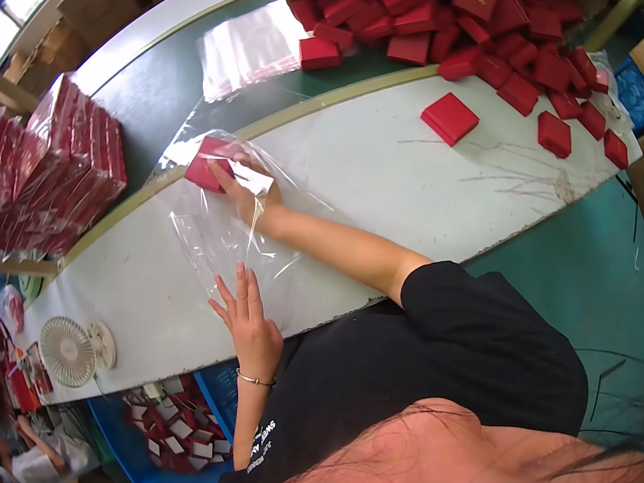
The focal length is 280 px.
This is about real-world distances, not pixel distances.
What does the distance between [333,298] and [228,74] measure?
590 millimetres

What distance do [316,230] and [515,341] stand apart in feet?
1.019

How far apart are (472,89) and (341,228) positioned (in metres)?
0.478

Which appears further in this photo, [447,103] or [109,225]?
[109,225]

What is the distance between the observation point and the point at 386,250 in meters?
0.383

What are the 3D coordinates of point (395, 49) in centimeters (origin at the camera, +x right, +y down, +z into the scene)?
(15.6, -44.6, 51.0)

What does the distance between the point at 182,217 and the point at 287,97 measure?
34.4 centimetres

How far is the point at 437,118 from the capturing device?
474 mm

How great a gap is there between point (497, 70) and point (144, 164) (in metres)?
0.914

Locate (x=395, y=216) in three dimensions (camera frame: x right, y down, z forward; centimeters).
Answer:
(13.3, -4.7, 49.1)

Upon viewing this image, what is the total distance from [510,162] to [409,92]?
270mm

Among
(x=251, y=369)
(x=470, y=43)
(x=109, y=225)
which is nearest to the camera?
(x=251, y=369)

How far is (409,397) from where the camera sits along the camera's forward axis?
0.187 meters

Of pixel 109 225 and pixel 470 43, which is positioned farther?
pixel 109 225

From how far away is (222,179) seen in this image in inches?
17.78

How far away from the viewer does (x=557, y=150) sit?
0.446 meters

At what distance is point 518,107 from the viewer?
1.589 feet

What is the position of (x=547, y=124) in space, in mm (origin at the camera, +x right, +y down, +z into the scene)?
(521, -287, 446)

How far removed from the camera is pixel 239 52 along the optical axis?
0.590 meters

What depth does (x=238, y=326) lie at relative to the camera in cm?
38.3

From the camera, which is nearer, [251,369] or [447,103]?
[251,369]

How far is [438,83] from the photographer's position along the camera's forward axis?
1.696ft

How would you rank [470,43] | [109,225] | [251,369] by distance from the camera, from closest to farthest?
[251,369]
[470,43]
[109,225]
